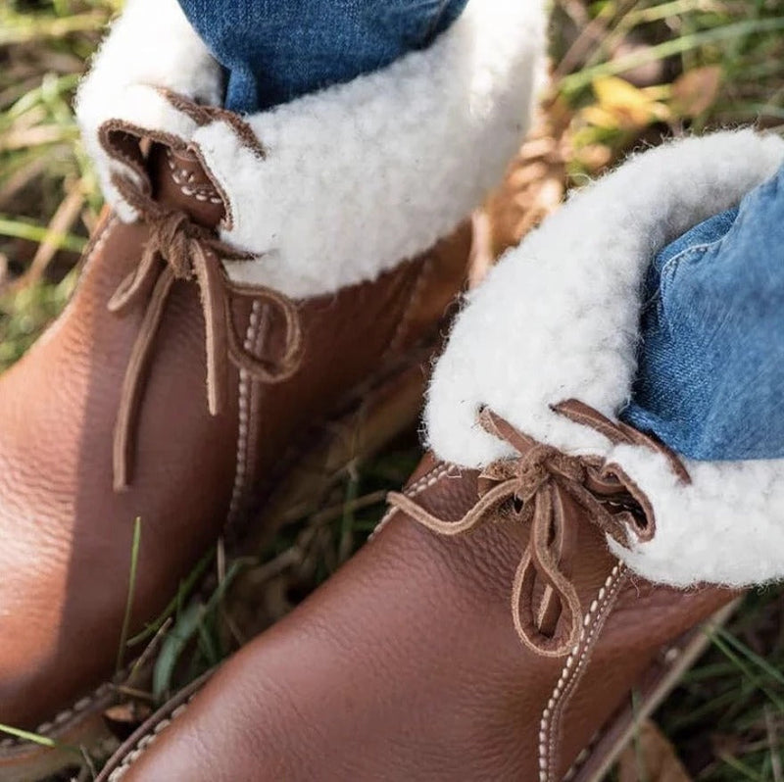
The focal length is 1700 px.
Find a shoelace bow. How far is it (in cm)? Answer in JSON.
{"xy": [216, 295], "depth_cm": 52.3}
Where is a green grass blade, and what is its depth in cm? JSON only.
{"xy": [130, 593], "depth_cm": 56.3}
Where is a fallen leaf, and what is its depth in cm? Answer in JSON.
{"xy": [696, 90], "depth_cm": 71.4}
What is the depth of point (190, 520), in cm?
57.4
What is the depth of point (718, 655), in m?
0.63
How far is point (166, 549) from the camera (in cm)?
56.9
